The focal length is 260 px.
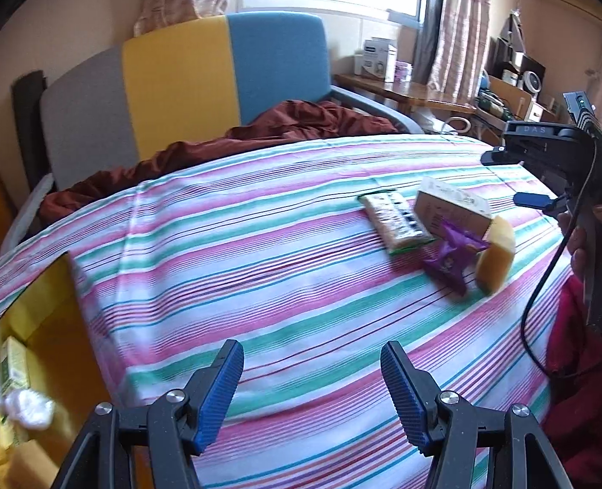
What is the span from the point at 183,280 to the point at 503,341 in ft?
1.047

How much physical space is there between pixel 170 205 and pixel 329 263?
0.773 feet

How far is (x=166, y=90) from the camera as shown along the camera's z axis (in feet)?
2.270

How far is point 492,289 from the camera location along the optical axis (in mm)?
222

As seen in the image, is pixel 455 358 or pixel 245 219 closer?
pixel 455 358

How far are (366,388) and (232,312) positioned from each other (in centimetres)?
12.6

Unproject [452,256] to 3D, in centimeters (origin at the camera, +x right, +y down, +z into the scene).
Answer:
(14.4, 0.8, 22.0)

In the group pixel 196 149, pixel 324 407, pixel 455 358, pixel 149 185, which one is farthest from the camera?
pixel 196 149

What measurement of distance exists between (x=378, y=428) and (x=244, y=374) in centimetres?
10.5

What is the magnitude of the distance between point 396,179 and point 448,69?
1462 millimetres

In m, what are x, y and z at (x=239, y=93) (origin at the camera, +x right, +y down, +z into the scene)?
(-0.220, -0.540, 0.803)

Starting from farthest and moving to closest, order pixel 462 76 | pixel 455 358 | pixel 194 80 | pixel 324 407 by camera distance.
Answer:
pixel 462 76 → pixel 194 80 → pixel 455 358 → pixel 324 407

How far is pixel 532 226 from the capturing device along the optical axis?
1.059 feet

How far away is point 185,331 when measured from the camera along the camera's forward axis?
19.8 cm

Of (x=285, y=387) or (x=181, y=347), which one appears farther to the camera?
(x=181, y=347)

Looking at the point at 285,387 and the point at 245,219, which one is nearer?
the point at 285,387

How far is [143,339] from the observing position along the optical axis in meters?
0.193

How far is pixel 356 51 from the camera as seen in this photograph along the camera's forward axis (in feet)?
3.672

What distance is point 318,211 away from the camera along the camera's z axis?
1.044 feet

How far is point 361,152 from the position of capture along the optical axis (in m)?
0.448

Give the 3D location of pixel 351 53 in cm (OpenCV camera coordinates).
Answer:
(25.7, -104.8, 112.7)

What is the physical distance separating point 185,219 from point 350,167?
26.2 cm

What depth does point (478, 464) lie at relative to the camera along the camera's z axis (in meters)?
0.108
